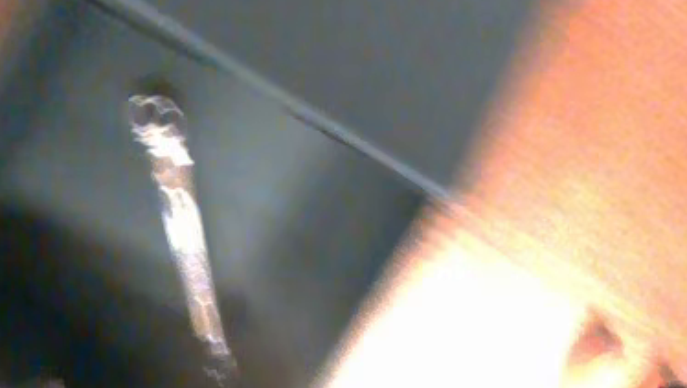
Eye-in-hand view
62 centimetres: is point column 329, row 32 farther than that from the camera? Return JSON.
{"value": false}
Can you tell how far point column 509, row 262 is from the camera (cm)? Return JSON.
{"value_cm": 35.3}
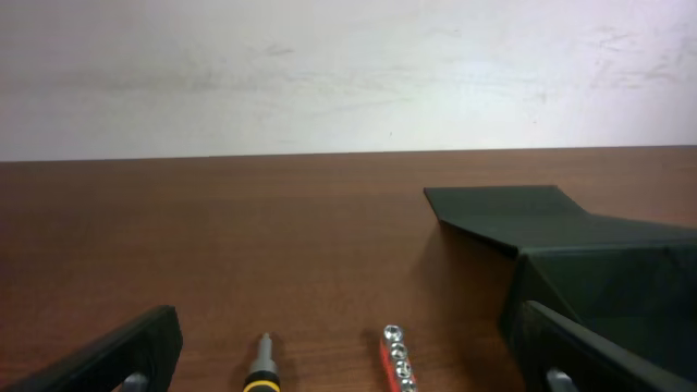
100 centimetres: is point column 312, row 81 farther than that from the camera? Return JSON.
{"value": false}
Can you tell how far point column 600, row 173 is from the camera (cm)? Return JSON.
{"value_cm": 59.1}
